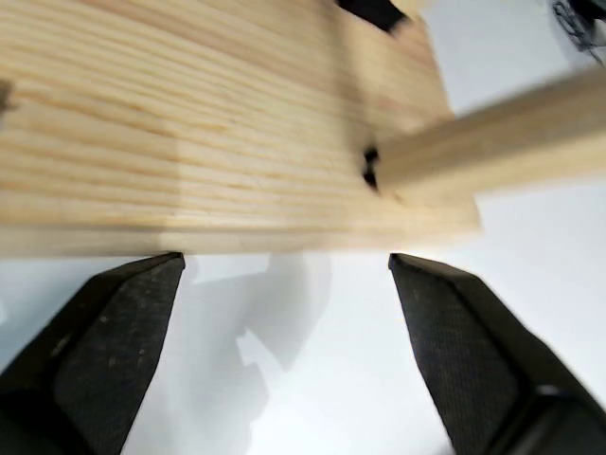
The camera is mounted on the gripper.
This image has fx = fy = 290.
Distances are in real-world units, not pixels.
pixel (199, 70) → pixel (129, 396) length: 4 inches
estimated depth of pixel (458, 129): 4 inches
range to pixel (145, 364): 3 inches
pixel (199, 70) z distance from camera: 4 inches
pixel (220, 181) distance to camera: 4 inches
